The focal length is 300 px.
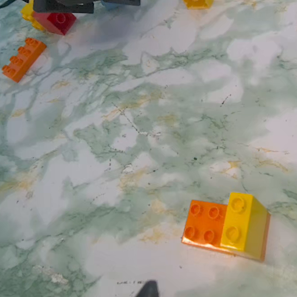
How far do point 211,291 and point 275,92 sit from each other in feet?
0.526

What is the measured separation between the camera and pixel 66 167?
1.148 feet

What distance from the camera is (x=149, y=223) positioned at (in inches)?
10.49

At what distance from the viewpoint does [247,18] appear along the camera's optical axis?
0.301 metres

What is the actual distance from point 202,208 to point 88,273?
0.397 feet

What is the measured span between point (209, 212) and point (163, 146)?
0.096 meters

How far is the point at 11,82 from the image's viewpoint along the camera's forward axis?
1.589 feet

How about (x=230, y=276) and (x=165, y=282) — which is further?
(x=165, y=282)

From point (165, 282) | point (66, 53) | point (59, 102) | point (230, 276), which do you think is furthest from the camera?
point (66, 53)

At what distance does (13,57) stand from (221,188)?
373 mm

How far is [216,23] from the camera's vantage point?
32.2 cm

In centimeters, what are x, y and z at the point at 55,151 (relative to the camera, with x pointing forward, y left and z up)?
(37.0, 9.6, -0.1)

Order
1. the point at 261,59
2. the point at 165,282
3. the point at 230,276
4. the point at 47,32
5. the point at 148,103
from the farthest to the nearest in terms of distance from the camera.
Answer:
1. the point at 47,32
2. the point at 148,103
3. the point at 261,59
4. the point at 165,282
5. the point at 230,276

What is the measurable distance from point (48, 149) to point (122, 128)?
3.80 inches

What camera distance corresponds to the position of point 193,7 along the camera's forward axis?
0.350m

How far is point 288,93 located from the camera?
0.791ft

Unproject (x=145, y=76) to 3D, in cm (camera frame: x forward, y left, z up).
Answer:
(34.6, 0.0, 7.6)

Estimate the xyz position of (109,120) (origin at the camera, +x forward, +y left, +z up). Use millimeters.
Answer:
(345, 38, 29)

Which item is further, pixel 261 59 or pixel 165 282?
pixel 261 59

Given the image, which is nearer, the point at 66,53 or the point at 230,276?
the point at 230,276

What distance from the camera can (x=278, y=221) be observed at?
8.16 inches

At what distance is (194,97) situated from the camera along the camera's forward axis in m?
0.295

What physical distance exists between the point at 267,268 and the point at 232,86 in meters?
0.154
